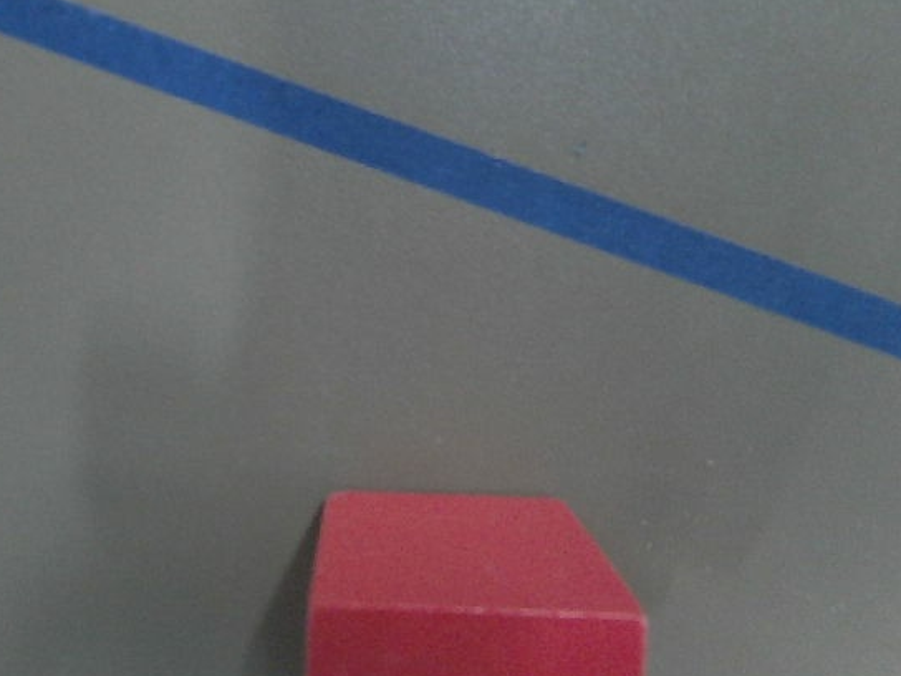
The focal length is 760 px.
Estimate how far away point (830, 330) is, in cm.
15.5
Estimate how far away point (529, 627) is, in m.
0.11
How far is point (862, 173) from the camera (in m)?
0.15
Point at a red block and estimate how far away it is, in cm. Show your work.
Location: (464, 610)
Opposite edges: (310, 608), (640, 608)
Size in the image = 640 - 310 = 330 px
Actual size ≈ 4.8 cm
Depth = focal length × actual size / size in the image = 760 × 4.8 / 330 = 11.1 cm
